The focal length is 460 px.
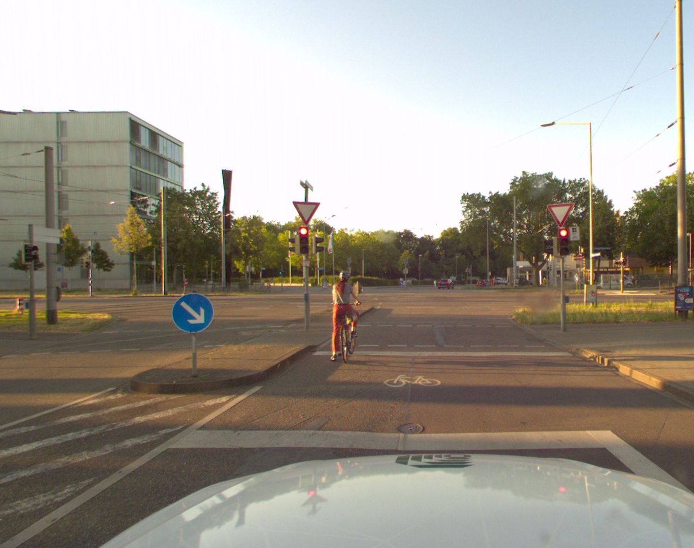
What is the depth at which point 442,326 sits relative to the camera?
15296mm

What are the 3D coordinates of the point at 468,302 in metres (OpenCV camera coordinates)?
(7.61, 1.73, 27.46)

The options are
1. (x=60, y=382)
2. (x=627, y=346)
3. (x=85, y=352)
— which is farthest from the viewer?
(x=85, y=352)

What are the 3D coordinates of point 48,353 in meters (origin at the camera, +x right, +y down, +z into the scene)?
(-7.12, 1.94, 12.86)

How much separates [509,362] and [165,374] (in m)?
5.94

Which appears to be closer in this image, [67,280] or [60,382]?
[60,382]

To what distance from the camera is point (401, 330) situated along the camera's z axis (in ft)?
46.8

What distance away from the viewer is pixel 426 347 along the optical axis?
1069 cm

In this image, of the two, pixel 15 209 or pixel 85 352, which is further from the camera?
pixel 15 209

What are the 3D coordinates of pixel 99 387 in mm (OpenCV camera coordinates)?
(-3681, 1729, 7892)

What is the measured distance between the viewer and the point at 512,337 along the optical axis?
12.3m

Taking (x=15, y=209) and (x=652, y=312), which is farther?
(x=15, y=209)

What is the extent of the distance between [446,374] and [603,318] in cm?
1083

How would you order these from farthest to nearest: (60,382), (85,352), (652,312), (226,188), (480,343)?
(226,188), (652,312), (85,352), (480,343), (60,382)

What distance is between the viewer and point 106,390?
24.7ft

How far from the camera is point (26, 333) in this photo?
1758cm

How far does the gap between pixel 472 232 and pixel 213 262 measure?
1782 inches

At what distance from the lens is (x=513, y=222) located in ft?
204

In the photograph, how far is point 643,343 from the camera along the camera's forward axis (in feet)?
31.1

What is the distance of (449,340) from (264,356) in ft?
16.7

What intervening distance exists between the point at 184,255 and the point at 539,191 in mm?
48474

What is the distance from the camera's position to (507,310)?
21.8m

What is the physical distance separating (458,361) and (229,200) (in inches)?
2790
